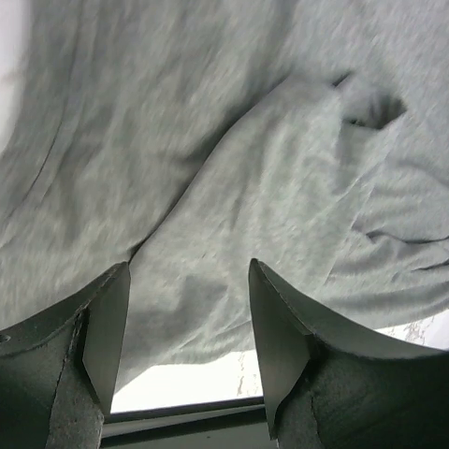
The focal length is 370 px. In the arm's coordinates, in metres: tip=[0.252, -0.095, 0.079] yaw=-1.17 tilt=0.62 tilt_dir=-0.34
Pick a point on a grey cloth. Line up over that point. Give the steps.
Grey cloth: pixel (195, 137)
Where the gripper would land: (135, 211)
Offset right in the picture ≈ 0.037 m
Offset up in the picture ≈ 0.039 m
Picture right, in the arm's axes = (cos(yaw), sin(yaw)) = (cos(-1.17), sin(-1.17)) = (0.390, -0.921)
Picture up, in the arm's axes = (-sin(yaw), cos(yaw)) = (0.921, 0.390)
Move = offset right * picture right + offset up * picture up = 0.037 * (0.390, -0.921) + 0.039 * (0.921, 0.390) = (0.050, -0.019) m
Target = tip + move = (0.252, -0.095) + (0.050, -0.019) = (0.302, -0.114) m
Distance to move = sqrt(0.050^2 + (-0.019)^2) = 0.053 m
Already lined up (within 0.02 m)? 0.053 >= 0.02, so no
